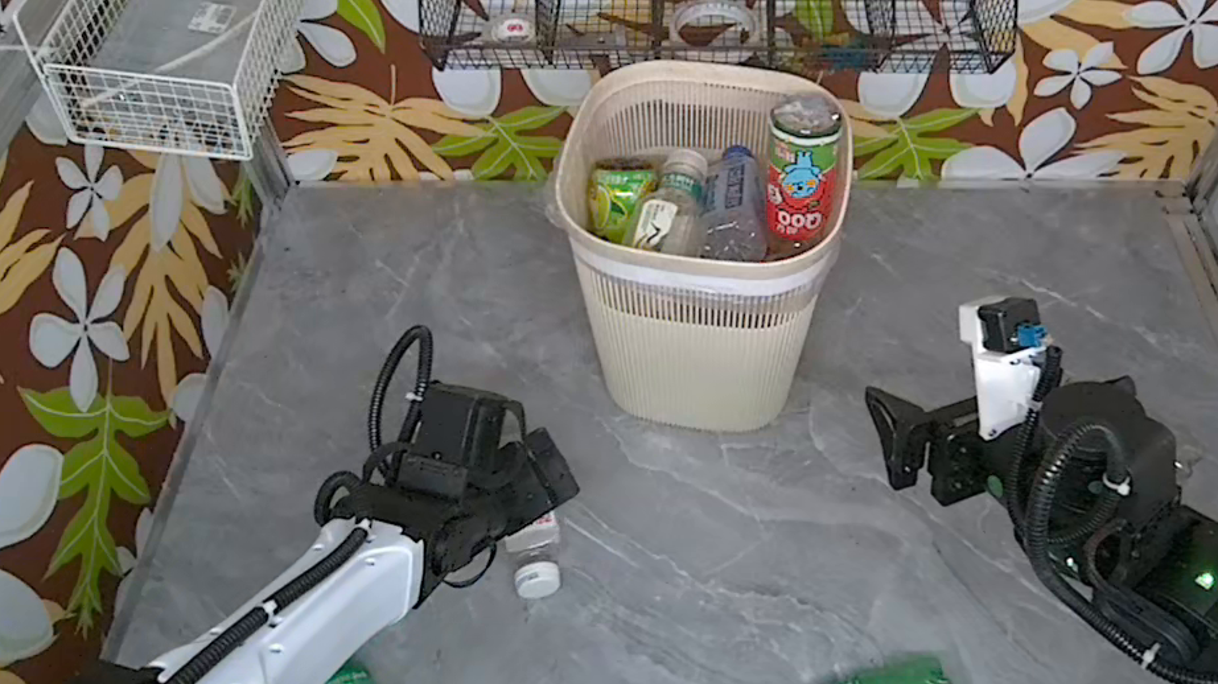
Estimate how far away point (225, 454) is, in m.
0.998
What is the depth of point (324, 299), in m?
1.122
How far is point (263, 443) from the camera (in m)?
1.007
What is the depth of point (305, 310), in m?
1.115
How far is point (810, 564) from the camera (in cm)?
92.5
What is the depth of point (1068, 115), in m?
1.181
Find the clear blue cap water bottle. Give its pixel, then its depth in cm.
(732, 221), 84.7 cm
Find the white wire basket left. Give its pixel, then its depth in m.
(168, 20), 0.870 m
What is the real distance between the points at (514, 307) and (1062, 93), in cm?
69.6
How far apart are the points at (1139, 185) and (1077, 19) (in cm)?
30.0
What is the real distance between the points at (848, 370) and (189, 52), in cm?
70.9
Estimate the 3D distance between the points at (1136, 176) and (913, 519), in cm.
60.8
